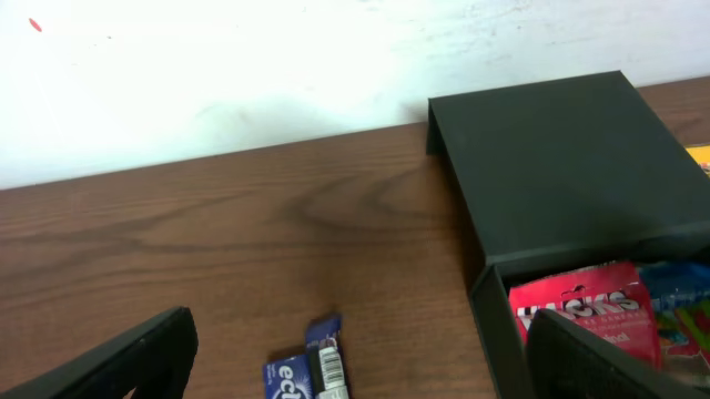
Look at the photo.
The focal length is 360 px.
How much more forward travel do the fingers need to be level with the red packet?
Options: 8 cm | 14 cm
Answer: 14 cm
L/R offset to the red packet from the tips?
Options: right by 18 cm | left by 18 cm
Answer: right by 18 cm
